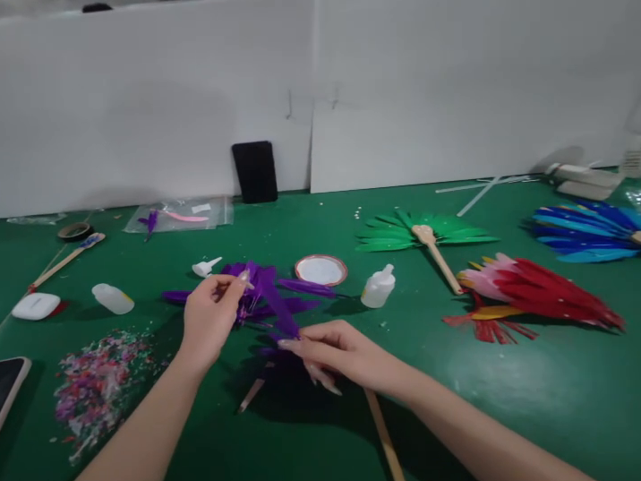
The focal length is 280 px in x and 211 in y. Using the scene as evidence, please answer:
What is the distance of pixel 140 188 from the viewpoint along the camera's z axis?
549 millimetres

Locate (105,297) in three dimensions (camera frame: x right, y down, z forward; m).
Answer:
(-0.278, 0.100, 0.326)

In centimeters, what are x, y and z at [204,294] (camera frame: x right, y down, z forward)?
(-12.5, 7.8, 28.9)

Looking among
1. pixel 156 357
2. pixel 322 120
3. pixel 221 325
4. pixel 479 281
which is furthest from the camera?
pixel 322 120

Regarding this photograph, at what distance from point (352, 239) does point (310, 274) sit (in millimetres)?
121

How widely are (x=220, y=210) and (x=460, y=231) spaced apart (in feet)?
1.437

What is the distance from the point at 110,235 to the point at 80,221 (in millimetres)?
122

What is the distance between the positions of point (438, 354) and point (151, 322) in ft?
1.143

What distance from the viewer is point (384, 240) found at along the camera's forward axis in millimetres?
499

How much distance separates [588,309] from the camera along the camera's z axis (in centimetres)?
39.9

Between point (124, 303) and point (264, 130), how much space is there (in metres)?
0.434

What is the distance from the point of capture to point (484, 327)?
390 mm

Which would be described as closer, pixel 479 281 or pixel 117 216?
pixel 479 281

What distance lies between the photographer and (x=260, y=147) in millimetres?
504

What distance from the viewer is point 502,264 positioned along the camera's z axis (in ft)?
1.456

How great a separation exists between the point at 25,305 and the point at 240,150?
1.536 ft

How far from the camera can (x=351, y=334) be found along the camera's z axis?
0.876 ft

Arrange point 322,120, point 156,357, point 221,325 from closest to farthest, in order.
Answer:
point 221,325
point 156,357
point 322,120

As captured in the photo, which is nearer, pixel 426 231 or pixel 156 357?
pixel 156 357

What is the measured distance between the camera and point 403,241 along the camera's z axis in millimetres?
503

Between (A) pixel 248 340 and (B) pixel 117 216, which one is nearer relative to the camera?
(A) pixel 248 340

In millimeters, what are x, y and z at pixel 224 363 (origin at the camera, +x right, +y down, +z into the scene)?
(-111, 187, 320)

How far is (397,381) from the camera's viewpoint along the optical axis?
0.244 m
